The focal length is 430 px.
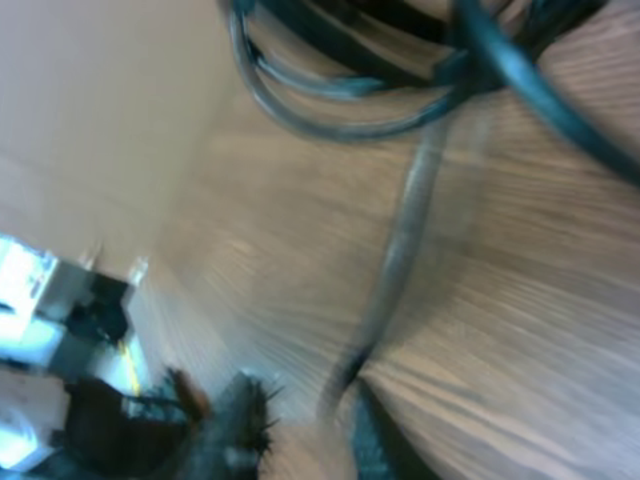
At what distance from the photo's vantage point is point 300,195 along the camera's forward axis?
1.761 feet

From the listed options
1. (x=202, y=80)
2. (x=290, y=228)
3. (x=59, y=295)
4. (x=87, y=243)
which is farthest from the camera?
(x=59, y=295)

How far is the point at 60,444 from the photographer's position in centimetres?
36.1

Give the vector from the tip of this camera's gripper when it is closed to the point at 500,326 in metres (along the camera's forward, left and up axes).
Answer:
(0.179, -0.116, -0.020)

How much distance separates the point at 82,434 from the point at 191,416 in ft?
0.421

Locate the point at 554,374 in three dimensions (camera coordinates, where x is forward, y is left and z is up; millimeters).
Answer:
(240, -130, -74)

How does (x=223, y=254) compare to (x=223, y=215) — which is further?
(x=223, y=215)

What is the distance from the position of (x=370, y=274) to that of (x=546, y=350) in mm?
165

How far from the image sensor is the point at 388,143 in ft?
1.441

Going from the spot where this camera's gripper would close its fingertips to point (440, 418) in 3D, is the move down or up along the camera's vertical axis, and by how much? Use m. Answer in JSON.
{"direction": "down", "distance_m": 0.081}

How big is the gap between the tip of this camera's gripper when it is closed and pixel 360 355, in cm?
26.9

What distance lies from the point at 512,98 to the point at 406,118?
0.376ft

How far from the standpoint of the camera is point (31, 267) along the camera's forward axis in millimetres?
2904

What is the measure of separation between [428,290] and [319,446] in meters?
0.155

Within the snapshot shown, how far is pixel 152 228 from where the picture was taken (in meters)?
0.928

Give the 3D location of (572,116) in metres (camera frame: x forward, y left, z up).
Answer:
(0.292, -0.171, 0.084)

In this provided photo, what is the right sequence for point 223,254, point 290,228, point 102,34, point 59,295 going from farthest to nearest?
point 59,295
point 102,34
point 223,254
point 290,228

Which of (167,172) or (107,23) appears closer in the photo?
(107,23)

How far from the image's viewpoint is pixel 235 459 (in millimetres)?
60

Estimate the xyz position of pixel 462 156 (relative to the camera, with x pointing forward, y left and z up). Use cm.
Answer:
(35.5, -11.7, 6.8)

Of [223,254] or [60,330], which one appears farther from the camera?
[60,330]

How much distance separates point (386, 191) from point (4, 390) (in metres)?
0.367

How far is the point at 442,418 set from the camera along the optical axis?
28.0cm

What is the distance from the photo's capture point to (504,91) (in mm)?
348

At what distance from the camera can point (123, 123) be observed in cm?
84.5

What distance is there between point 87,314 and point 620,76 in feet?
11.056

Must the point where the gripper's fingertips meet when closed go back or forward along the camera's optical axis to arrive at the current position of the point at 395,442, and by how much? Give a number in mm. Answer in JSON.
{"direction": "back", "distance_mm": 30}
